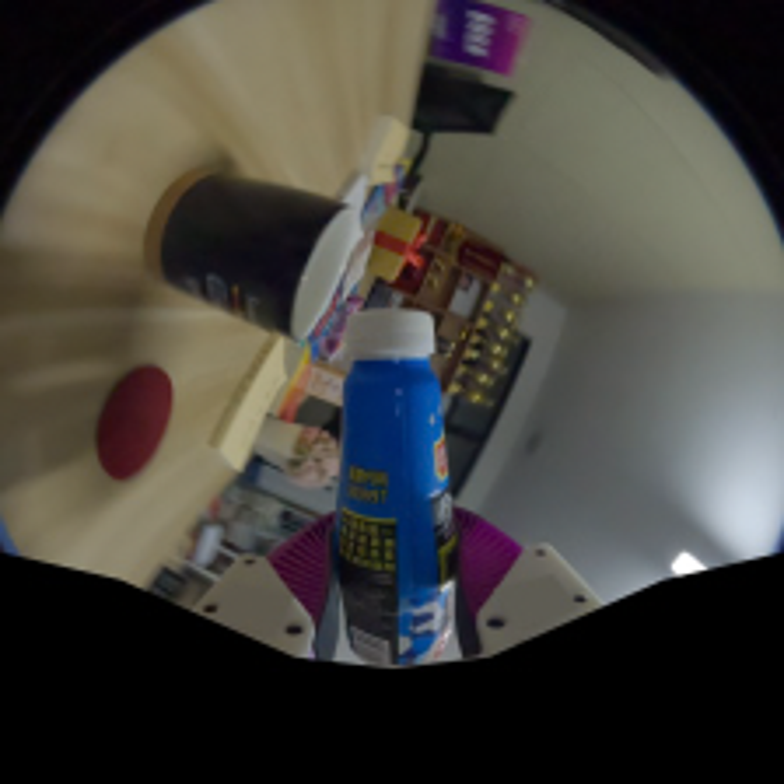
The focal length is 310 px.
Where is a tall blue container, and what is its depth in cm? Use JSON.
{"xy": [397, 540], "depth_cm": 9.8}
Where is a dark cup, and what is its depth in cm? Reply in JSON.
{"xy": [274, 257], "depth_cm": 12.9}
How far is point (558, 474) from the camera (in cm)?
270.3
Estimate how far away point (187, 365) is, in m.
0.219
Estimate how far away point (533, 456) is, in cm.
324.6
